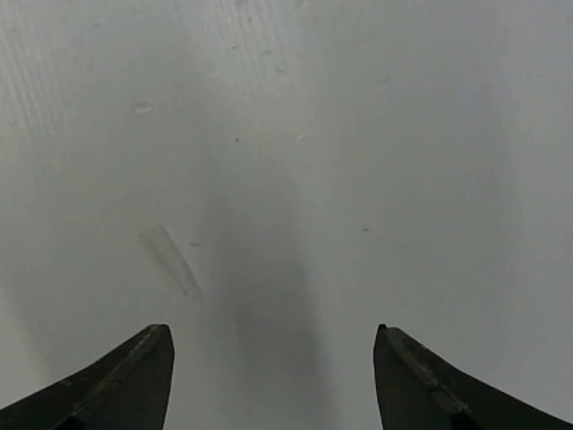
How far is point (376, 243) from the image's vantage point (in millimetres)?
227

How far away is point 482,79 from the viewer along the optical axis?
21.8 cm

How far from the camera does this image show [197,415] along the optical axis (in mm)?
231

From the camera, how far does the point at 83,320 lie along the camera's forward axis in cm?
21.3

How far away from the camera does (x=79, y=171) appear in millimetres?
200

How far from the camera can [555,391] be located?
0.26 metres

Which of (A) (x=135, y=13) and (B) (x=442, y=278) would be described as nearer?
(A) (x=135, y=13)

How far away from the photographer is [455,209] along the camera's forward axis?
0.23 meters

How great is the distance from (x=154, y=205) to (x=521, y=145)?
0.484ft

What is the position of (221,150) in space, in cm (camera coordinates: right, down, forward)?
(-2.4, -2.4, 20.7)

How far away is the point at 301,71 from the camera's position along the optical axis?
205 mm

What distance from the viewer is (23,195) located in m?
0.20

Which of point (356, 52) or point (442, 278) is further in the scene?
point (442, 278)

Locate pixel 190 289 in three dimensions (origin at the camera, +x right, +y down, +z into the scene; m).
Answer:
(-0.038, 0.030, 0.218)

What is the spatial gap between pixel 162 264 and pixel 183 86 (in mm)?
67

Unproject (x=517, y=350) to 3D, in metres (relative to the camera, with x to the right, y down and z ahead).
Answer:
(0.106, 0.062, 0.253)

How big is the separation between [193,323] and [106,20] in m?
0.12

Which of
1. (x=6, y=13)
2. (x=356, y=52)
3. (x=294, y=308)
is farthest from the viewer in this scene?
(x=294, y=308)

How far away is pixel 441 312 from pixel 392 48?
11.1 centimetres

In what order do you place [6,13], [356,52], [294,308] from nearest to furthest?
[6,13] → [356,52] → [294,308]

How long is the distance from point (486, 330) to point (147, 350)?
0.578 feet

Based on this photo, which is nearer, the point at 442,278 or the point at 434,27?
the point at 434,27

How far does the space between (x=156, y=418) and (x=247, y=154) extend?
0.11m
